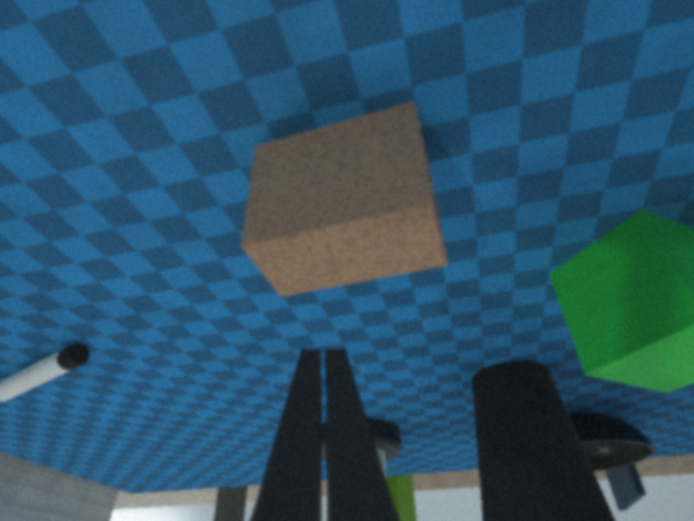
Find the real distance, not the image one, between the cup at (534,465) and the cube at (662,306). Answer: about 147 millimeters
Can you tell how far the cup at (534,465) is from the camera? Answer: about 294 millimeters
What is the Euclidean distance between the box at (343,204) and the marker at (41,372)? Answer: about 282 millimeters
